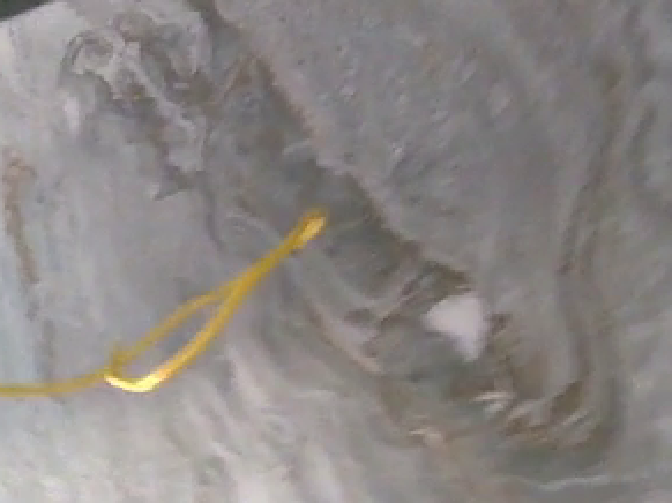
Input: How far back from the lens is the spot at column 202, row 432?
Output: ~0.319 m.
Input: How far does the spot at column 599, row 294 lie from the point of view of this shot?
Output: ~0.273 m.
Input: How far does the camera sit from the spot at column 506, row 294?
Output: ~0.285 m.
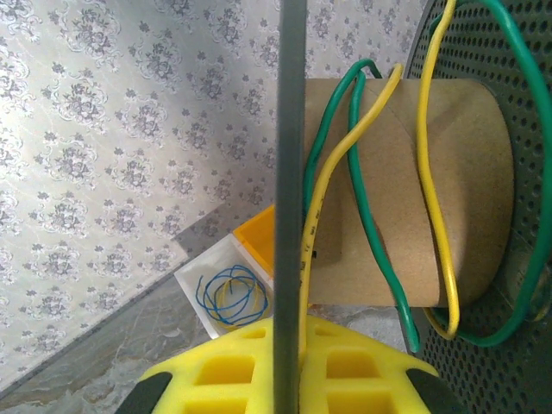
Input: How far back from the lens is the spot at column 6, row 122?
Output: ~0.398 m.
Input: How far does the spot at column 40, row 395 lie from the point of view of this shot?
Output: ~0.566 m.
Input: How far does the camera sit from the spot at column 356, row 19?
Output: ~0.635 m.
